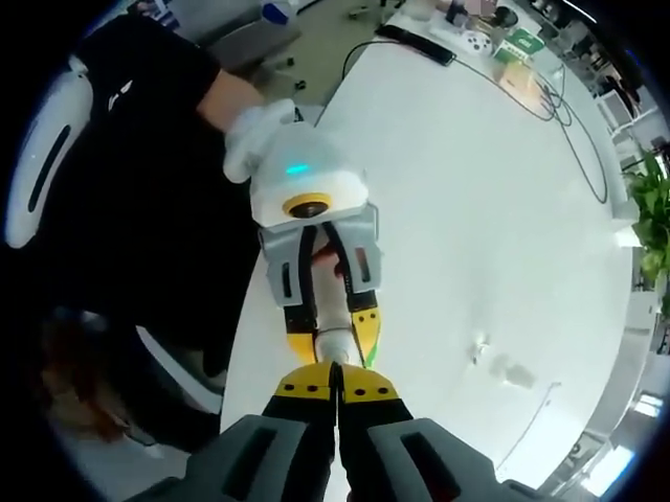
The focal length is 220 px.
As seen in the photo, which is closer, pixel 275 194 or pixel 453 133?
pixel 275 194

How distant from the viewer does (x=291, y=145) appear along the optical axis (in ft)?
0.330

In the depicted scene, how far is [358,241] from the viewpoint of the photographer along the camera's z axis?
0.540 ft

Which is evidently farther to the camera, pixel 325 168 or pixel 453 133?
pixel 453 133

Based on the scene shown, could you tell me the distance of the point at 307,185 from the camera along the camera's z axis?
10.2 centimetres

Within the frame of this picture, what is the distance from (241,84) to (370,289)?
0.342 meters

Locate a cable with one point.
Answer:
(565, 115)

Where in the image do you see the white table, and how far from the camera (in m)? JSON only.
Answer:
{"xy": [492, 209], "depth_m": 0.246}

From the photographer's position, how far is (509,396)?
23.1 cm

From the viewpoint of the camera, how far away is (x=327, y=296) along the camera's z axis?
228mm

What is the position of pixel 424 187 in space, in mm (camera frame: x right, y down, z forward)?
(94, -84, 243)

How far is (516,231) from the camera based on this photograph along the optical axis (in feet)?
0.811

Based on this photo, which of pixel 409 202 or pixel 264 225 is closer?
pixel 264 225

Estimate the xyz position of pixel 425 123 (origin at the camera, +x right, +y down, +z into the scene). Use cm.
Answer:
(11.0, -18.4, 25.0)

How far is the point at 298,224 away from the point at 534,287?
1.109 ft

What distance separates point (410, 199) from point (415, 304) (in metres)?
0.119

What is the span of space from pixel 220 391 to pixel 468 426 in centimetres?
37.4

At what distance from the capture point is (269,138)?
4.09 inches

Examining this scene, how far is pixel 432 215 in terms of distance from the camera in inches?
9.49
